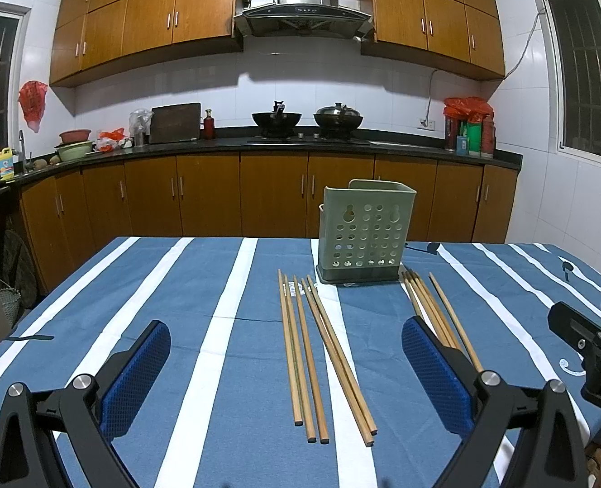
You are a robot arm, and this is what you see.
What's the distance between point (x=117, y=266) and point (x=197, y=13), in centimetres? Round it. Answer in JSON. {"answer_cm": 179}
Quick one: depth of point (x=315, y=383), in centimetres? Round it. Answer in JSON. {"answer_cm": 24}
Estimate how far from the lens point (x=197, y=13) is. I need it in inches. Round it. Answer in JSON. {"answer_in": 50}
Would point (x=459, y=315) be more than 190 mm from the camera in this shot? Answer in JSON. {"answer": true}
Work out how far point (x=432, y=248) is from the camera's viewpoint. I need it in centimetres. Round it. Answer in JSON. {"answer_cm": 55}
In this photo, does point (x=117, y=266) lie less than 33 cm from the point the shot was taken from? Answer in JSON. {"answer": false}
